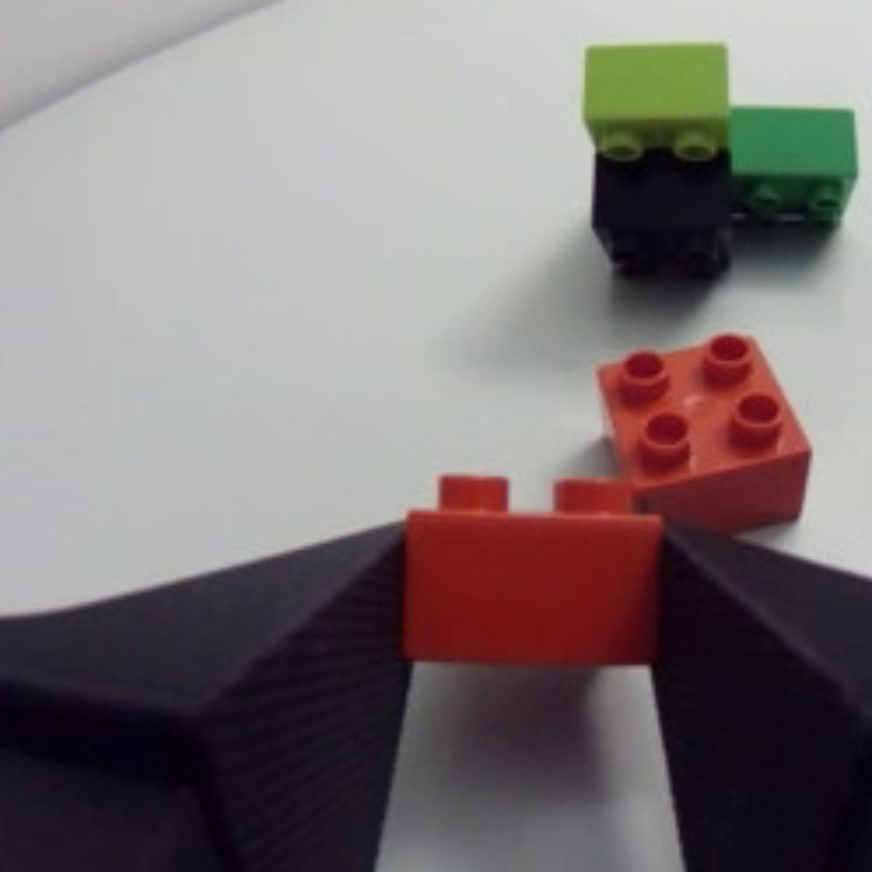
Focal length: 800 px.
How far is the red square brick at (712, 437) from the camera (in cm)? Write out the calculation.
Physical size ≈ 3.1 cm
Edge pixels: (615, 457), (796, 420)
Size in pixels = √((796 − 615)² + (457 − 420)²) = 185 px
Depth = focal length × physical size / size in pixels = 800 × 3.1 / 185 = 13.4 cm
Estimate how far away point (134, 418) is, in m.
0.19
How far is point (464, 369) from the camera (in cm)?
18.3
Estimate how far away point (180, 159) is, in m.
0.32
